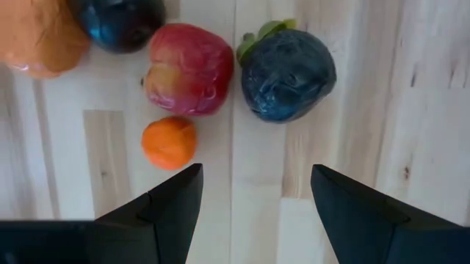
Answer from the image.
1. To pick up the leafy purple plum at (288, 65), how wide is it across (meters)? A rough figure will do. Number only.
0.06
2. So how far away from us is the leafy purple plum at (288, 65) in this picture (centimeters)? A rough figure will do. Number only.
14
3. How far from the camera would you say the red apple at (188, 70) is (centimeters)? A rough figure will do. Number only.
14
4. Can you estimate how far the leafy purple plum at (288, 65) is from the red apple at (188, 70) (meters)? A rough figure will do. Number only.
0.06
